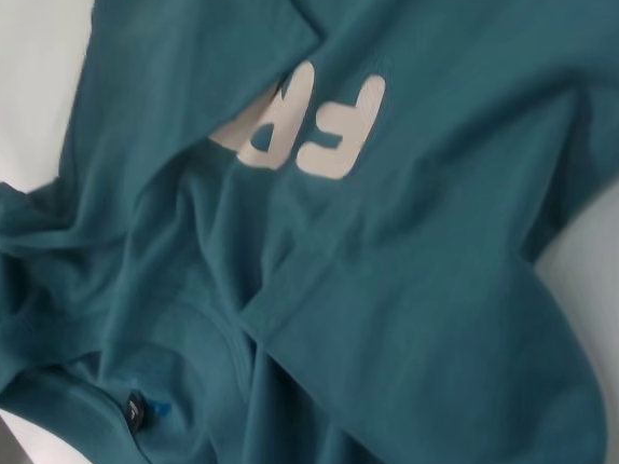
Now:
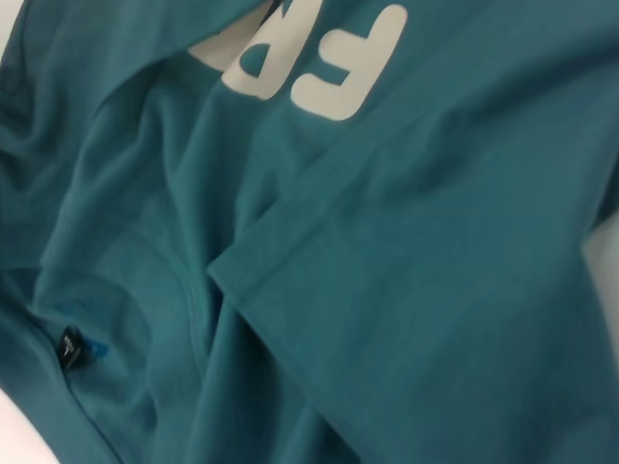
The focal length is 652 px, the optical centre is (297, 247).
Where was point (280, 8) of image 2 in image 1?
[280, 92]
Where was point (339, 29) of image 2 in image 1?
[331, 101]
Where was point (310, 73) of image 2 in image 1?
[310, 142]
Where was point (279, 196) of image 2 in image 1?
[295, 249]
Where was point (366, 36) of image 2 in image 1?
[354, 104]
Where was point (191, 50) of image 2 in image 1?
[211, 136]
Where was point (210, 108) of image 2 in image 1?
[230, 183]
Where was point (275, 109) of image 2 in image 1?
[285, 175]
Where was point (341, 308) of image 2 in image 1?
[353, 337]
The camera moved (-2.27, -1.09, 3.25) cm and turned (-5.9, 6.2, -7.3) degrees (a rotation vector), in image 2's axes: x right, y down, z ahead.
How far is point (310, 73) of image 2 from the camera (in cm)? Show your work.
Match in image 1: (310, 142)
Lens distortion: small
With the camera's turn undone = (310, 142) rotated by (5.9, -6.2, 7.3) degrees = (257, 69)
Parallax in x = 257 - 310 = -53 px
Pixels from centre = 257 - 297 = -40 px
Depth = (focal length × move right - pixels from centre × move ahead) / parallax = (652 × (-2.27) - (-40) × 3.25) / (-53) = (-1480.04 - (-130)) / (-53) = -1350.04 / (-53) = 25.5 cm
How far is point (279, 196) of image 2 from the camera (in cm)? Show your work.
Match in image 1: (295, 249)
Lens distortion: small
With the camera's turn undone = (295, 249) rotated by (5.9, -6.2, 7.3) degrees = (228, 177)
Parallax in x = 228 - 279 = -51 px
Pixels from centre = 228 - 297 = -69 px
Depth = (focal length × move right - pixels from centre × move ahead) / parallax = (652 × (-2.27) - (-69) × 3.25) / (-51) = (-1480.04 - (-224.25)) / (-51) = -1255.79 / (-51) = 24.6 cm
